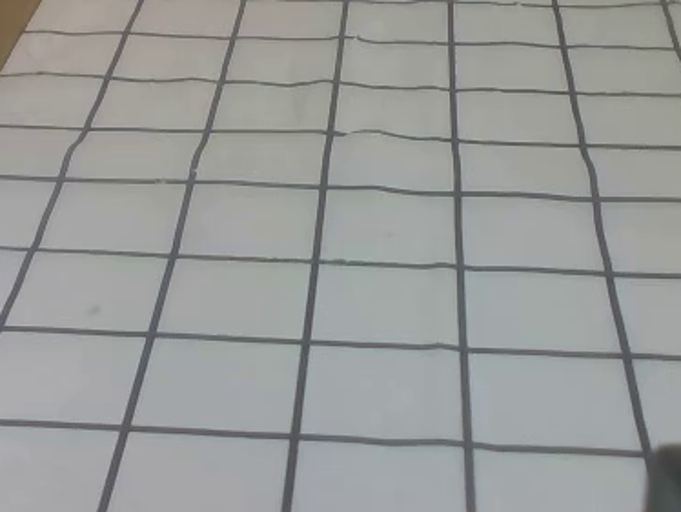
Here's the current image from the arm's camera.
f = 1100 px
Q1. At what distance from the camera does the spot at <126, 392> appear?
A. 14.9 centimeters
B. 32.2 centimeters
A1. B

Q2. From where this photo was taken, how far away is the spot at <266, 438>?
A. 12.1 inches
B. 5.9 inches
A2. A

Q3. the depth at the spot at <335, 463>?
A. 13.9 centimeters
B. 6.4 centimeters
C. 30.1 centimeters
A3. C

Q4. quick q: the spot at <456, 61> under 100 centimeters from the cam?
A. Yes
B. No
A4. A

